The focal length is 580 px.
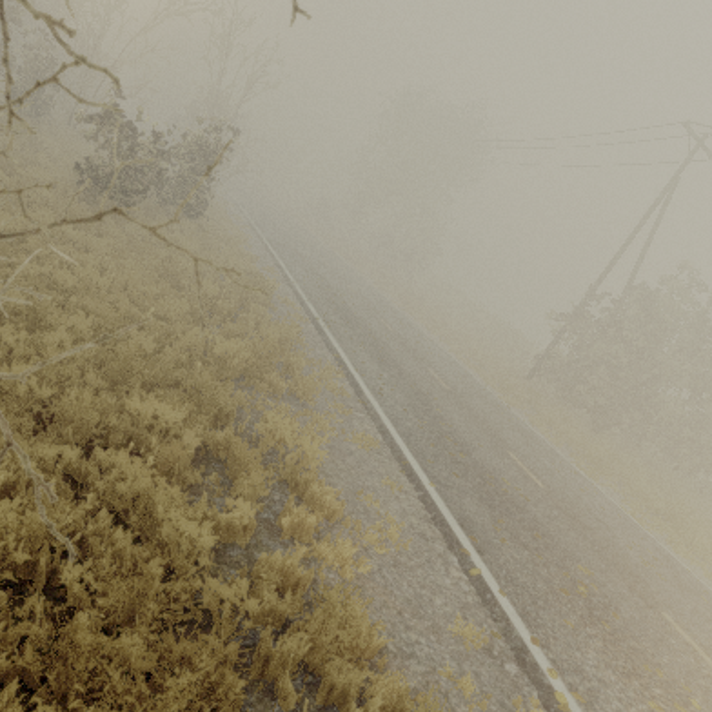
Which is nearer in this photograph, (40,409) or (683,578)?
(40,409)

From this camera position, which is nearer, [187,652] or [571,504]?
[187,652]

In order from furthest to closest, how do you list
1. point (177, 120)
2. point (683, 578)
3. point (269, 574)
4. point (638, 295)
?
point (177, 120) → point (638, 295) → point (683, 578) → point (269, 574)

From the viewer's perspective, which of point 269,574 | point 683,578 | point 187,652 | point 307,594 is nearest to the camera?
point 187,652

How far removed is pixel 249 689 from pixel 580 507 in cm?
971

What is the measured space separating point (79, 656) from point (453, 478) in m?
7.30

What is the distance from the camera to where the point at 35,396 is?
19.3ft

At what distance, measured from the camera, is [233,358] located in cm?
922

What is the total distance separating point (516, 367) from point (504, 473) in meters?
20.6

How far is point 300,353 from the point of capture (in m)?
12.7

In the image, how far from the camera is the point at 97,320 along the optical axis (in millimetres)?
8268

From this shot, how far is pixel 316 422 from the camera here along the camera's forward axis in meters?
9.68

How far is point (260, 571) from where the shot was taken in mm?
5152

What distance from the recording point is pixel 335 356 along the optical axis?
14285 millimetres

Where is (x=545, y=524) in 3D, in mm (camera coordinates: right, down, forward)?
(3289, 2954, 10005)

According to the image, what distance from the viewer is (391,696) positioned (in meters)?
4.66

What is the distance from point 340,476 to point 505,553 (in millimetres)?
2601

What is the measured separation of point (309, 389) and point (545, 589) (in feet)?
16.3

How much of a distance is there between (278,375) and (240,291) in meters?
3.67

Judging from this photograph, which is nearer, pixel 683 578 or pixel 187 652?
pixel 187 652

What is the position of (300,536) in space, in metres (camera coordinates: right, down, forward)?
(-0.61, 1.99, 6.16)

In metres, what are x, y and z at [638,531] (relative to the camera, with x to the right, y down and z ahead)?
(6.35, 4.00, 13.03)

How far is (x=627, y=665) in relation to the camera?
6800 mm
